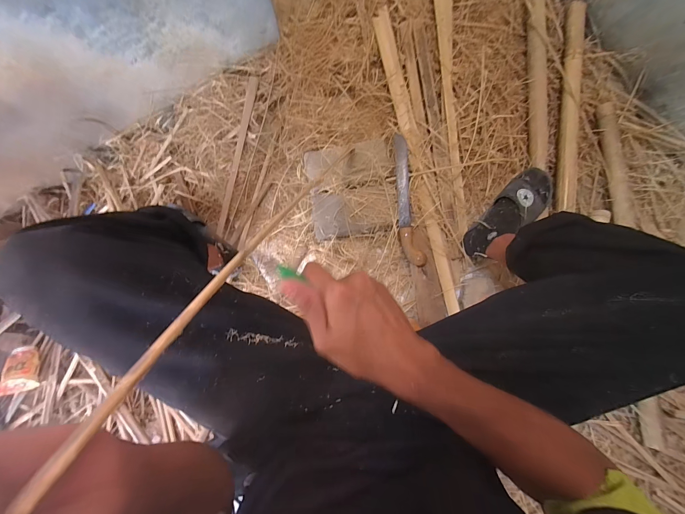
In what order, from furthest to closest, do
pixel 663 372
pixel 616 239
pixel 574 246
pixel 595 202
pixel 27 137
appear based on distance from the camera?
pixel 595 202 → pixel 27 137 → pixel 574 246 → pixel 616 239 → pixel 663 372

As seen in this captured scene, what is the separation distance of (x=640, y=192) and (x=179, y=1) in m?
1.219

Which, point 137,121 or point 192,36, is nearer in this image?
point 192,36

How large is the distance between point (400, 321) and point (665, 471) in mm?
931

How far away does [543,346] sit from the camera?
1.147ft

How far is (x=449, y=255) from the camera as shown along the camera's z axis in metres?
0.728

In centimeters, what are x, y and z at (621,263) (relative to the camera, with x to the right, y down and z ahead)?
(36.4, 0.8, 38.4)

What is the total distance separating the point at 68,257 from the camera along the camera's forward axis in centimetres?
26.6

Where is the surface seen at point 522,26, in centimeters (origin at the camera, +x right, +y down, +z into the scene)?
(49.3, -63.0, 80.7)

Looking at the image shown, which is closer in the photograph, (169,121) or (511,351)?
(511,351)

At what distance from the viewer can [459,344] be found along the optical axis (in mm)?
395

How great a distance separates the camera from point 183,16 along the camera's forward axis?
2.053 feet

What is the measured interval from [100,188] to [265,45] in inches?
22.98

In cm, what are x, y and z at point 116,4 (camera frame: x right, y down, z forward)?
(-41.8, -46.6, 54.5)

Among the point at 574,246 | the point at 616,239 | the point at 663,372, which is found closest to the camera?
the point at 663,372

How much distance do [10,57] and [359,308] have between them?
30.71 inches

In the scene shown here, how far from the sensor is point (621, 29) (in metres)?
0.750

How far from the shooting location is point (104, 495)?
0.123m

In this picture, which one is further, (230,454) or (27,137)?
(27,137)

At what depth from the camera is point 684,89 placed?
721 millimetres

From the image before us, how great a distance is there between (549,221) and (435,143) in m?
0.351

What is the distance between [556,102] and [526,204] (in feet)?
1.136

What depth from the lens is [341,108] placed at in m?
0.770
